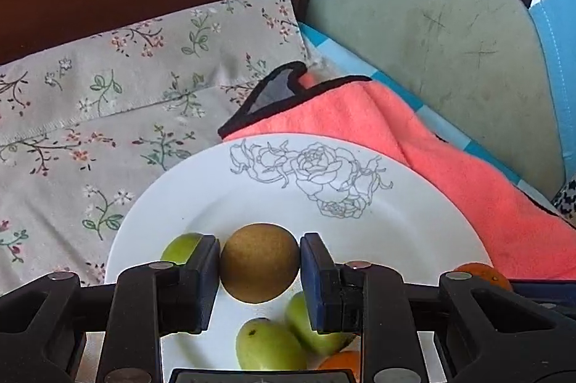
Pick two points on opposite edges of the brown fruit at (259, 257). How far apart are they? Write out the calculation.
Actual size ≈ 2.7 cm
Edges: (259, 223), (259, 303)
Size in pixels = 303 - 223 = 80 px
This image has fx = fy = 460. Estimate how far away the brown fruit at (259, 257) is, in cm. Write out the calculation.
Distance from the camera = focal length · actual size / size in pixels = 460 · 2.7 / 80 = 15.5 cm
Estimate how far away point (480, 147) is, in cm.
36.3
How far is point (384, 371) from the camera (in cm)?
6.3
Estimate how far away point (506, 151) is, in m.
0.348
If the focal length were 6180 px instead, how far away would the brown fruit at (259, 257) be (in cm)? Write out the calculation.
Distance from the camera = focal length · actual size / size in pixels = 6180 · 2.7 / 80 = 208.6 cm
